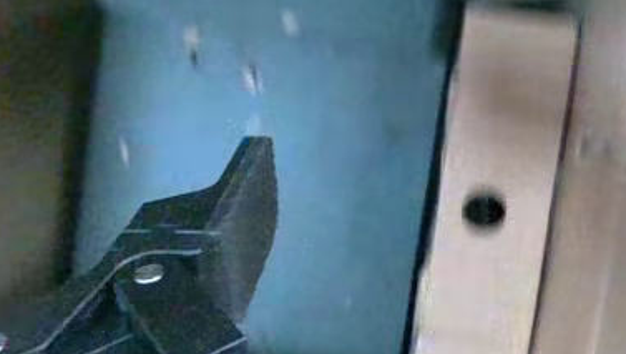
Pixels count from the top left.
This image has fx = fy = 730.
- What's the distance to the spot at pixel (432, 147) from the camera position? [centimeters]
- 34.2 cm.
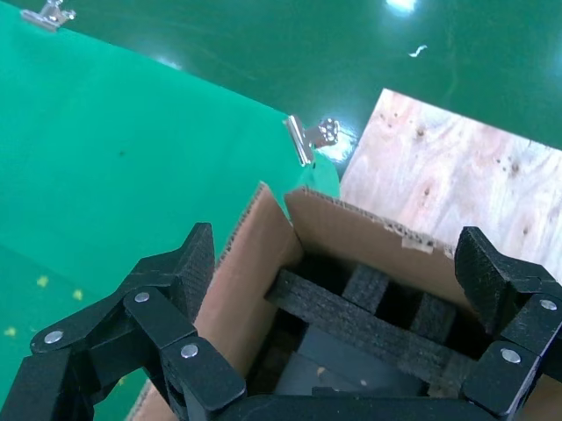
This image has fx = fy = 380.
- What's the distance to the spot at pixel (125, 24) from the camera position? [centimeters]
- 62.0 cm.
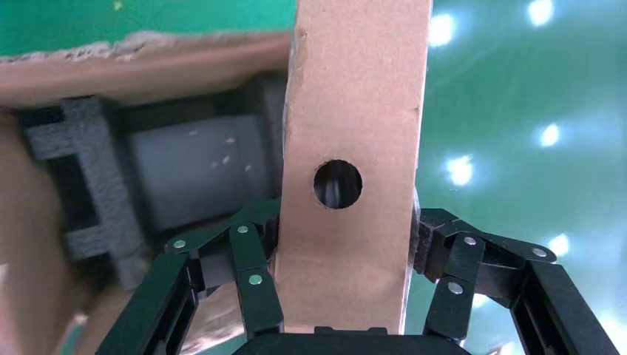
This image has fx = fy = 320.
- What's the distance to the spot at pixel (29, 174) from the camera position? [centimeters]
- 38.9 cm.
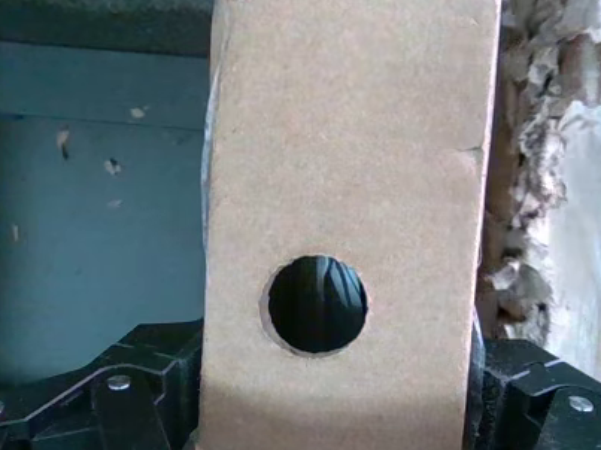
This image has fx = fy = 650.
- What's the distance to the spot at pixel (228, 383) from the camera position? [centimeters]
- 12.4 cm.
